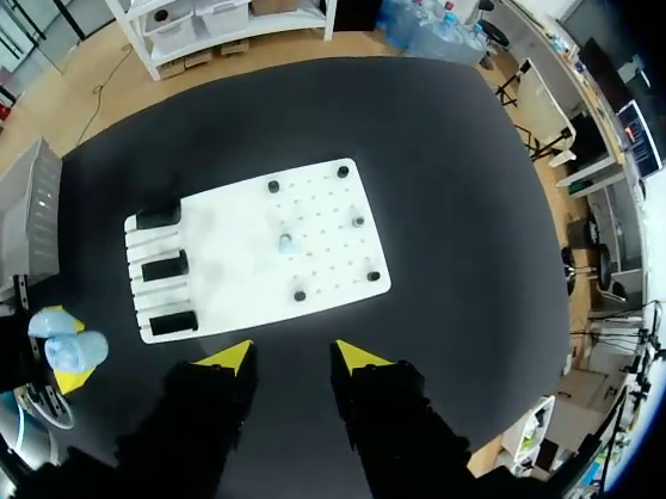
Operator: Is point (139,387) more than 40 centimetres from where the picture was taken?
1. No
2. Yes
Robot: 1
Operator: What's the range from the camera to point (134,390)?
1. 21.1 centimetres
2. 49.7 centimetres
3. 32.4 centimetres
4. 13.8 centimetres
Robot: 1
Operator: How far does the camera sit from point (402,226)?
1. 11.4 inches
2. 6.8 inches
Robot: 1
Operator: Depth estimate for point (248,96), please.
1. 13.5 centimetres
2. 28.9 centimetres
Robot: 2
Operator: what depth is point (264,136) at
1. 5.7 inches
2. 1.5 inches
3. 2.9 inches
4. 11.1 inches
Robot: 4
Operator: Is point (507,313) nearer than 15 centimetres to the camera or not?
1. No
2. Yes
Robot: 1
